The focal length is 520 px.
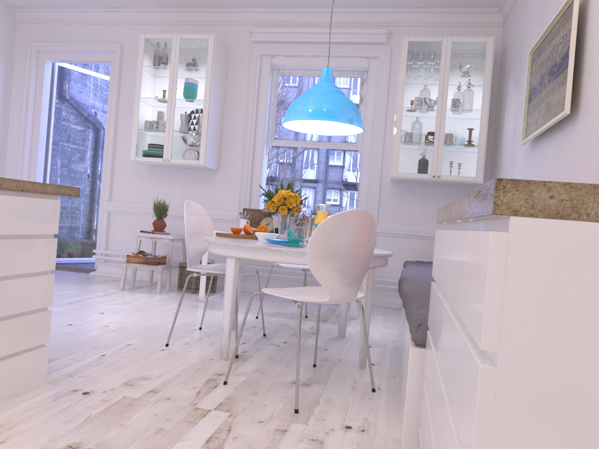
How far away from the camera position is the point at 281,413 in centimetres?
207

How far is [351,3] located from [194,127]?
6.42 ft

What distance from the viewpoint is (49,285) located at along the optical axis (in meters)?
2.21

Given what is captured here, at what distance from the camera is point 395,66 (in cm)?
516

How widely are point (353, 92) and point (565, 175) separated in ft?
10.0

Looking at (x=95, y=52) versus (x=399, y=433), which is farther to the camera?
(x=95, y=52)

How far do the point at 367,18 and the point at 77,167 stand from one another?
3.92 m

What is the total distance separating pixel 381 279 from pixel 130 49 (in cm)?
368

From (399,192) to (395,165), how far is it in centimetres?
46

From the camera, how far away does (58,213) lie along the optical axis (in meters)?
2.23

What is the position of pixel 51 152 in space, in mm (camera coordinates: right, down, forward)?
(-2962, -857, 6202)

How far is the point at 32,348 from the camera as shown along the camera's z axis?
217 cm

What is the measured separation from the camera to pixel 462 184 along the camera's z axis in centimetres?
485

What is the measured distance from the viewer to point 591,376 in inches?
24.0

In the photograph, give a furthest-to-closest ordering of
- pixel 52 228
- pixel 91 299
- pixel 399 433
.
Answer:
1. pixel 91 299
2. pixel 52 228
3. pixel 399 433

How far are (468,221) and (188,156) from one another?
4.43 m

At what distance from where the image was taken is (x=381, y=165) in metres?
5.17

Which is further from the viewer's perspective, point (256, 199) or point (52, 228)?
point (256, 199)

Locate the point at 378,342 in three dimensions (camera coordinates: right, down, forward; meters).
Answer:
(0.53, 0.79, 3.49)

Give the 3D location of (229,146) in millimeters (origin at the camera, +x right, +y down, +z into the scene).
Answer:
(-739, -825, 5483)

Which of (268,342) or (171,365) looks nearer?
(171,365)

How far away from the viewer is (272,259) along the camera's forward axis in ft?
8.64

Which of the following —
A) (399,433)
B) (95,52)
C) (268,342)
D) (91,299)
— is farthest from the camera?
(95,52)
